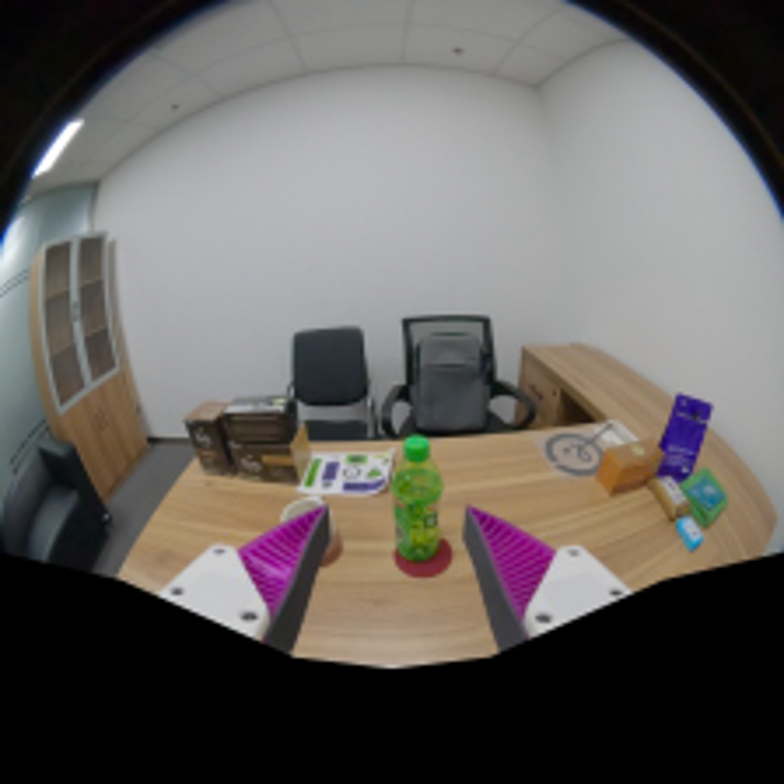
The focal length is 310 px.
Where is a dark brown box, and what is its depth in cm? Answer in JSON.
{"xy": [246, 435], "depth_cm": 54.1}
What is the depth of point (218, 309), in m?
1.638
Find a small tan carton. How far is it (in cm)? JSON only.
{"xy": [624, 460], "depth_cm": 44.3}
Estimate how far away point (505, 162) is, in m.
1.329
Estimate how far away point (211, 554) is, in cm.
7.9
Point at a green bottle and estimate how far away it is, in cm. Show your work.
Location: (418, 512)
Opposite edges: (393, 498), (439, 498)
Span in pixels = 439 - 393 = 46 px
Actual span: about 5.6 cm
Depth = focal length * actual span / span in pixels = 310 * 5.6 / 46 = 37.7 cm
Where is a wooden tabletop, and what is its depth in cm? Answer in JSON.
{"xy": [211, 519], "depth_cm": 47.1}
